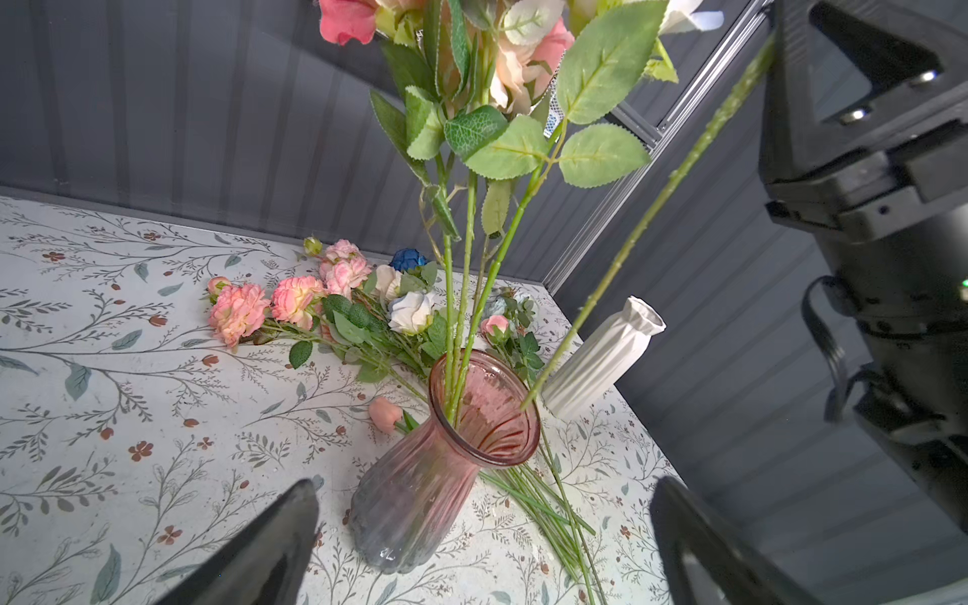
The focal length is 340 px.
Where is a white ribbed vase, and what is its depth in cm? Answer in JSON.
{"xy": [602, 356], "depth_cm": 56.1}
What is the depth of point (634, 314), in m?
0.528
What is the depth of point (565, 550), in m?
0.443
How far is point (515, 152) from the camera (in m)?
0.193
